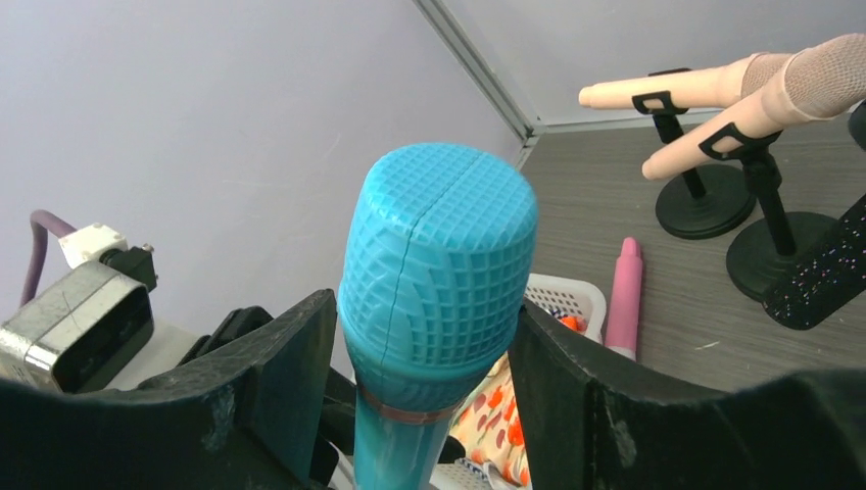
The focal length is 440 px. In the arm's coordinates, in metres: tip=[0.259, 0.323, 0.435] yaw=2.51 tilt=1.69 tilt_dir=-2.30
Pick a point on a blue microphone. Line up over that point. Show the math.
Blue microphone: at (440, 249)
Spot straight below the gripper: below the picture
Offset right in the picture ≈ 0.042 m
Offset up in the picture ≈ -0.041 m, after correcting for the viewing angle (in raw pixels, the point is above the landing spot)
Picture right, in the arm's axes = (cos(yaw), sin(yaw)) = (cos(2.51), sin(2.51)) = (-0.807, 0.590)
Picture up, in the arm's axes = (-sin(yaw), cos(yaw)) = (-0.590, -0.807)
Move = offset right × picture right + offset up × picture up = 0.042 × (-0.807, 0.590) + (-0.041) × (-0.590, -0.807) = (-0.010, 0.058) m
Goal = tip + move = (0.259, 0.323) + (-0.010, 0.058) = (0.249, 0.381) m
Distance to move = √((-0.010)² + 0.058²) = 0.059 m
Lined up to begin with (within 0.02 m)? 0.059 ≥ 0.02, so no
